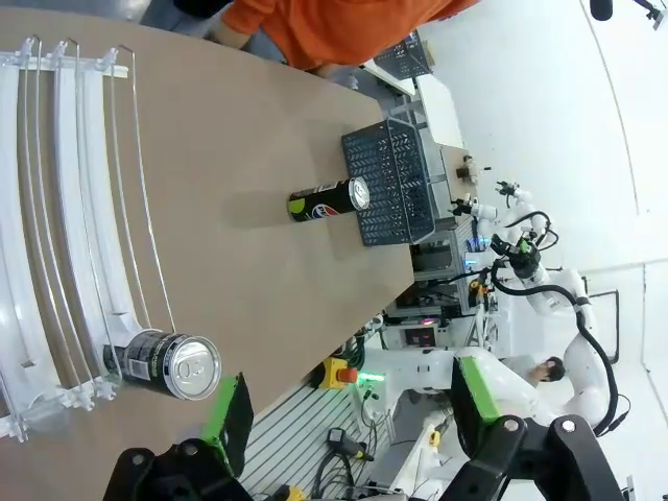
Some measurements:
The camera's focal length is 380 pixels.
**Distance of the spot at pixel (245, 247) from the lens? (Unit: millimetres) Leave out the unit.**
570

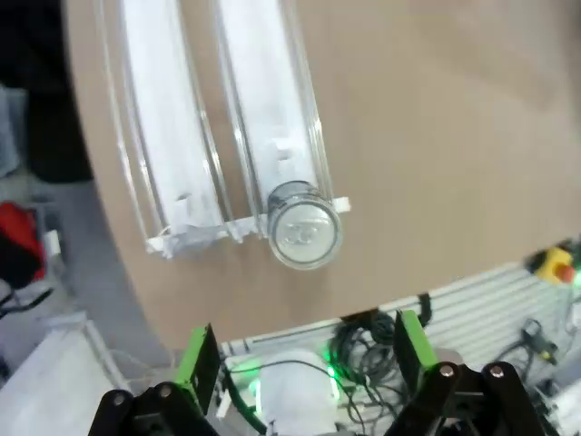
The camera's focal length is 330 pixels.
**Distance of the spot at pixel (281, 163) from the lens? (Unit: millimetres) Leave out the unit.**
363

